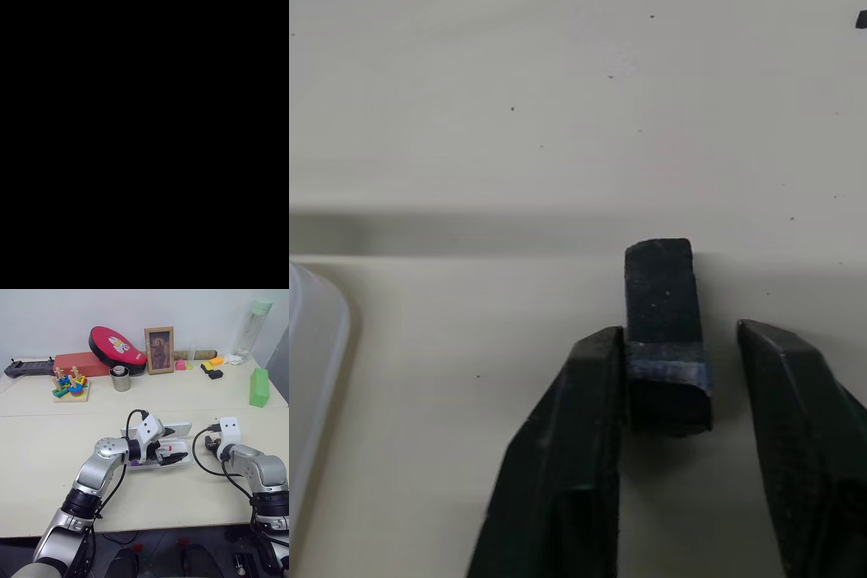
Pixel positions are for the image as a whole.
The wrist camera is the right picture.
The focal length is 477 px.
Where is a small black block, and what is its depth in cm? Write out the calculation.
Pixel: (661, 289)
Endpoints: (656, 239), (673, 436)
Span in pixels = √((673 - 656)² + (436 - 239)²) = 198 px
Actual span ≈ 4.0 cm
Distance from the camera = focal length · actual span / span in pixels = 477 · 4.0 / 198 = 9.6 cm
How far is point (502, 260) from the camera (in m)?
0.124
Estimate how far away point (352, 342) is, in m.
0.114
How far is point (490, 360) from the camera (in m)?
0.114
